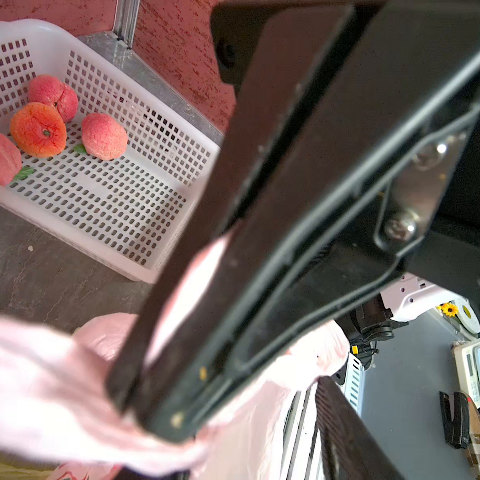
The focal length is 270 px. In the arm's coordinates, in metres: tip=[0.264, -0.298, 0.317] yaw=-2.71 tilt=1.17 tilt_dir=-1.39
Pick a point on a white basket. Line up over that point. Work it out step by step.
White basket: at (117, 207)
Going straight down, the gripper lands at: (123, 429)
Error right in the picture ≈ -0.084 m
Error up in the picture ≈ 0.272 m
Picture right, in the arm's axes = (cos(yaw), sin(yaw)) = (cos(-2.71), sin(-2.71)) = (-0.908, -0.418)
Picture up, in the arm's axes = (-sin(yaw), cos(yaw)) = (0.418, -0.908)
Move = error right * picture right + error up * picture up = -0.084 * (-0.908, -0.418) + 0.272 * (0.418, -0.908) = (0.190, -0.212) m
New position = tip + move = (0.264, -0.298) + (0.190, -0.212) = (0.454, -0.510) m
Length of the move = sqrt(0.190^2 + (-0.212)^2) = 0.285 m
Already lined up (within 0.02 m)? 0.285 >= 0.02, so no
